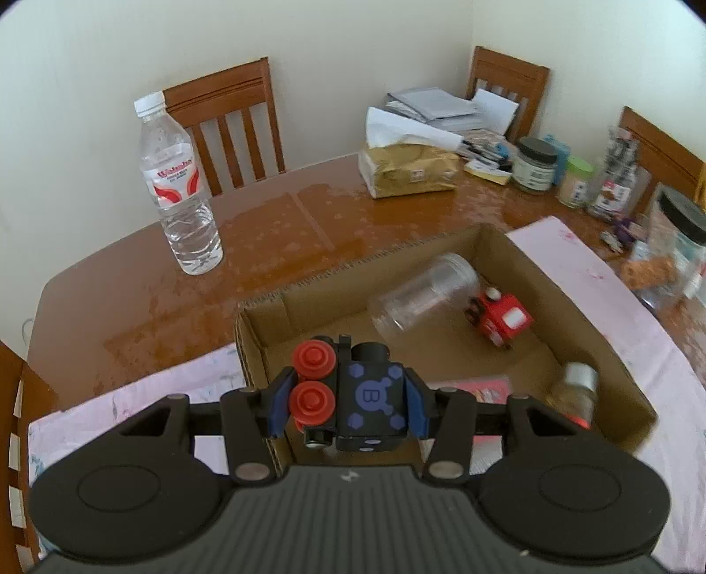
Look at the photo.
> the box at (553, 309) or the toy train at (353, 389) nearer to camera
the toy train
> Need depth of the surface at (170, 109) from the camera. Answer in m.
0.775 meters
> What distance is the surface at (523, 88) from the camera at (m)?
0.958 meters
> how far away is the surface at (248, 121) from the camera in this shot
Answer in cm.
93.7 centimeters
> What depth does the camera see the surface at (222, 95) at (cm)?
83.4 centimeters
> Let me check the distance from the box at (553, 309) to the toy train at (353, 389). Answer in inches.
8.4 inches
